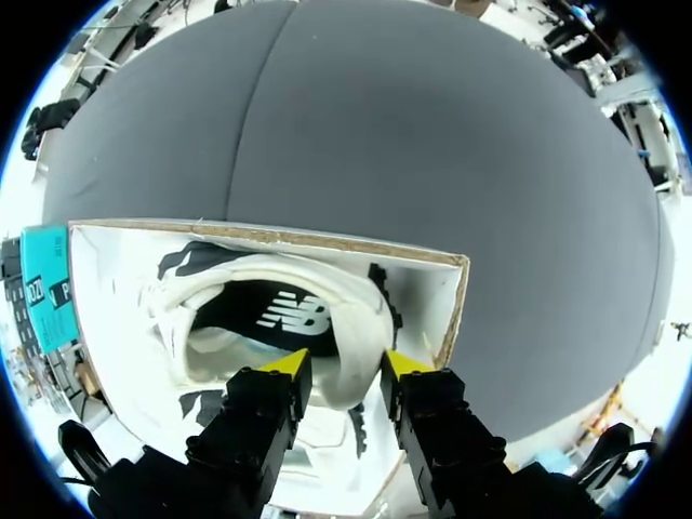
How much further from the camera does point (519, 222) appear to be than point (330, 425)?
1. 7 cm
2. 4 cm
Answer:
2.
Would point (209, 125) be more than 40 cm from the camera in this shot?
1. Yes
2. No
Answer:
2.
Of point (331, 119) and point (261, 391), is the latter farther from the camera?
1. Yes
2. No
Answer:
2.
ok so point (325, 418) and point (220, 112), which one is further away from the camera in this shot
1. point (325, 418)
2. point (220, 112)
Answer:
2.
